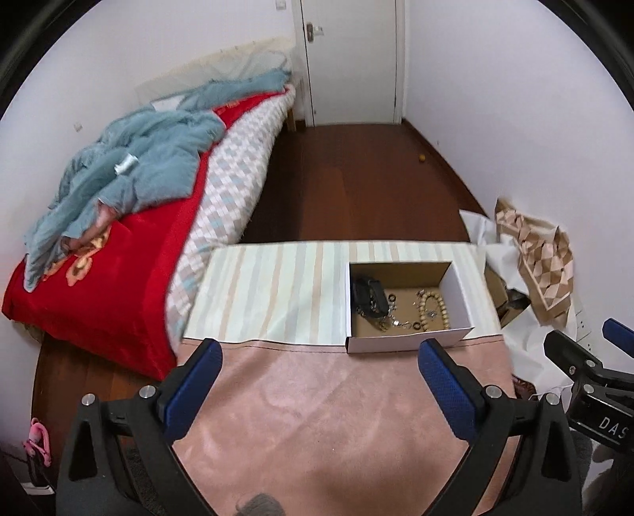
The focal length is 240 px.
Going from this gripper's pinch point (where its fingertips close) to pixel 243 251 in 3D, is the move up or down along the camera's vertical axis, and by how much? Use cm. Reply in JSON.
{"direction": "up", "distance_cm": 7.3}

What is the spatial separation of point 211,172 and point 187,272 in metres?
0.378

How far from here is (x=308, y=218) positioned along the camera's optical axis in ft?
3.962

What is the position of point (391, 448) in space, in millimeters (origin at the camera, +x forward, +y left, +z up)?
(256, -100, -245)

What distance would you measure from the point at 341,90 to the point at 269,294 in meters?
2.145

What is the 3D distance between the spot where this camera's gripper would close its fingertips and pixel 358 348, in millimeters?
219

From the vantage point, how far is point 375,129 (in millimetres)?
1920

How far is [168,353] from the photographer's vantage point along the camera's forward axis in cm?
38.5

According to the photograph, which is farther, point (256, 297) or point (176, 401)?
point (256, 297)

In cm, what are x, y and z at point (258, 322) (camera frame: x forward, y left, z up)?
(39.2, 10.1, -8.8)

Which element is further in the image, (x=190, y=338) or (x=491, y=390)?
(x=190, y=338)

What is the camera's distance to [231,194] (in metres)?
0.606

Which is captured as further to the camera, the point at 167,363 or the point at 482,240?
the point at 482,240

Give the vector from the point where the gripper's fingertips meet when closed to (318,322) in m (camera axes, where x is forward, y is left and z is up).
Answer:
(0.255, 0.000, -0.049)

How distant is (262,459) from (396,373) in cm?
23.3

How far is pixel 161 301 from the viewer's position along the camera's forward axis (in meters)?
0.372

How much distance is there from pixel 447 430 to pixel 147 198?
33.16 inches

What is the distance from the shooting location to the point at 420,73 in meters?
1.326

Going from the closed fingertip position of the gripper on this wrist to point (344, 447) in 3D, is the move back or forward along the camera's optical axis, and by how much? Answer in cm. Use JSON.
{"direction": "forward", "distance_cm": 13.4}

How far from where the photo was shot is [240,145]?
77.5cm

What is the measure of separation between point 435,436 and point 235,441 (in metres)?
0.286

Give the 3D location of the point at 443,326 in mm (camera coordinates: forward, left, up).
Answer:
(360, -208, -94)

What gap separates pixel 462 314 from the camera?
0.315m

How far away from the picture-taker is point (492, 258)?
2.310ft

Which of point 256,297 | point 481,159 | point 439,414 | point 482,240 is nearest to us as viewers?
point 439,414

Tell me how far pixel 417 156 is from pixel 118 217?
1.832 m

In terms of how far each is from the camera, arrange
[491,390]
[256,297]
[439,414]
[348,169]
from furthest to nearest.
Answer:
[348,169]
[256,297]
[439,414]
[491,390]
